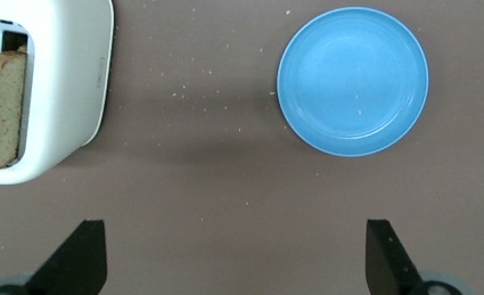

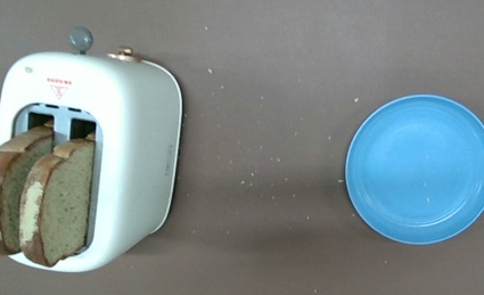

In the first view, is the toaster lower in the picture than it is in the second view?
no
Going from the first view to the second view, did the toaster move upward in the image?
no
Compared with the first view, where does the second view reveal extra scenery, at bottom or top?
top
